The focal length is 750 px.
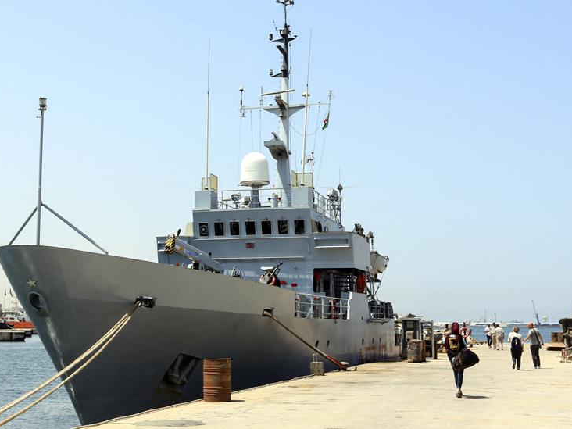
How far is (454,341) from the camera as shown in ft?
47.6

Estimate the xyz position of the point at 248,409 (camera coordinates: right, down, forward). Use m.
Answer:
(-0.62, 3.16, 12.23)

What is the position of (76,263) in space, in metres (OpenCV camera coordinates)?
(-3.81, 0.89, 13.59)

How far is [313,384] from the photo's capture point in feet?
55.5

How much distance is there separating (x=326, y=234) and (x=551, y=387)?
9.84 meters

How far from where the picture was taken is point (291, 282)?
25.0m

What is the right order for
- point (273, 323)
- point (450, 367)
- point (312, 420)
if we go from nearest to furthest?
1. point (312, 420)
2. point (273, 323)
3. point (450, 367)

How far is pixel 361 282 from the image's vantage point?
27955 mm

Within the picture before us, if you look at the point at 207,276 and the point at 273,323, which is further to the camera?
the point at 273,323

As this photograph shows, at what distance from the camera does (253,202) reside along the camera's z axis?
85.9 ft

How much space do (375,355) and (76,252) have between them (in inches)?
721

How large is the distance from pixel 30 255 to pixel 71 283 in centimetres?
88

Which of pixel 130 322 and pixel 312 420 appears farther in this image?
pixel 130 322

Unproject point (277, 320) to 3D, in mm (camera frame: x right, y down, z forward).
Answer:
(-226, 2661, 18843)

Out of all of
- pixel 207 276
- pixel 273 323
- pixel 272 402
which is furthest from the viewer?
pixel 273 323

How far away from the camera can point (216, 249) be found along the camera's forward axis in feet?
82.1

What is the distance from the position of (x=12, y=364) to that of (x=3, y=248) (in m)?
47.6

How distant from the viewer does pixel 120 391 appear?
14.8m

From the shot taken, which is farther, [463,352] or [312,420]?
[463,352]

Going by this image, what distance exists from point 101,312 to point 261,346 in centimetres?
597

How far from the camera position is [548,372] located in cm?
2202

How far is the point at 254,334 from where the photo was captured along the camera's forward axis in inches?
734

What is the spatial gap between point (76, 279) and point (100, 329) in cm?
119
